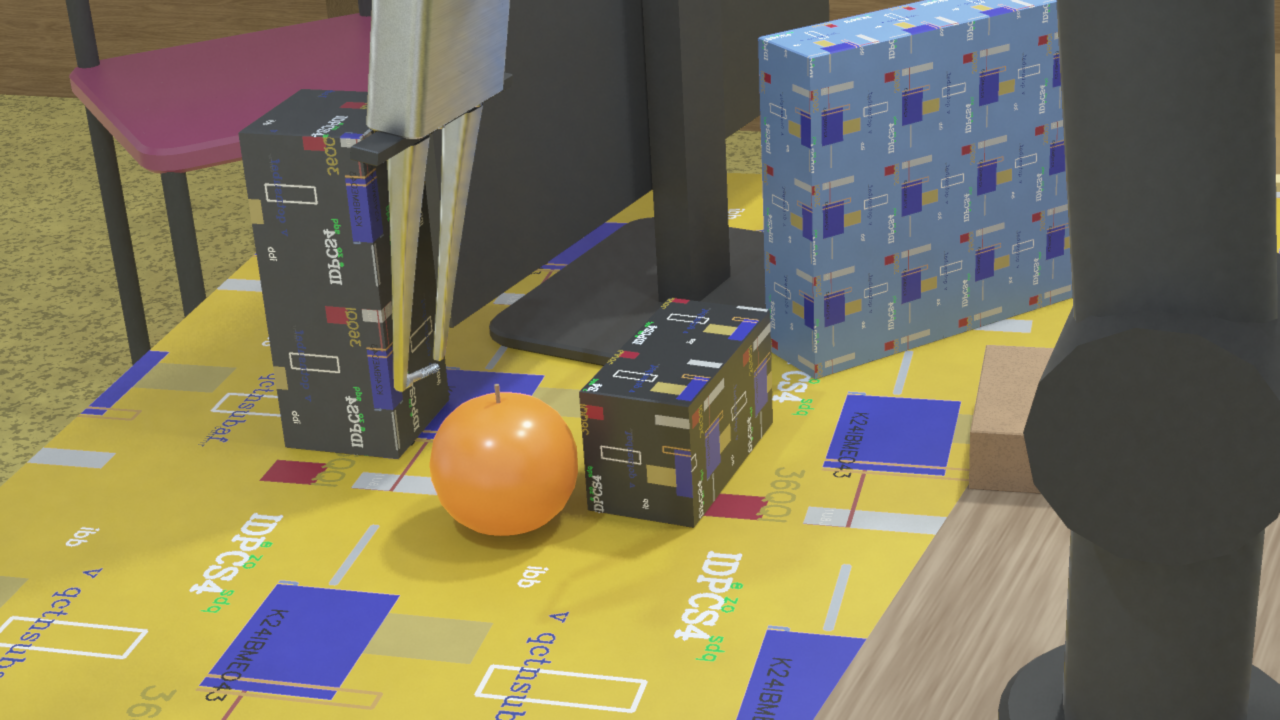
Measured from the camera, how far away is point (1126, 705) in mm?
761

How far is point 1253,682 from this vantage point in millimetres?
815

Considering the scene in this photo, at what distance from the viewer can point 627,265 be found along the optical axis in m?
1.328

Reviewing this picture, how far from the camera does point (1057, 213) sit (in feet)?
4.035

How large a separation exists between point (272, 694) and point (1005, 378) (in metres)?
0.439

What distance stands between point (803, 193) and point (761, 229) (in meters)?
0.270

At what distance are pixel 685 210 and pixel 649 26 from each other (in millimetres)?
119

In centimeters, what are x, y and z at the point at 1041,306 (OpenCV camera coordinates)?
(25.8, -3.4, 125.2)

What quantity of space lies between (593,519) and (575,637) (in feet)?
0.369

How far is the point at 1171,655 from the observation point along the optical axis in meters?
0.745

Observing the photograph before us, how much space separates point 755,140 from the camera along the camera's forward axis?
11.376 ft

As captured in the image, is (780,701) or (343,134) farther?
(343,134)

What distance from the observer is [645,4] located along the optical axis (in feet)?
3.885

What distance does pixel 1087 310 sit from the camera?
71.1cm

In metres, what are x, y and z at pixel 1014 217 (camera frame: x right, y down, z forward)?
(0.233, -0.089, 1.212)

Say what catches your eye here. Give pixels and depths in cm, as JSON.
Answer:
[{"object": "monitor", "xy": [599, 151], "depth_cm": 117.2}]

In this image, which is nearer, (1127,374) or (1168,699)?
(1127,374)

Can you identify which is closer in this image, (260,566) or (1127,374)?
(1127,374)
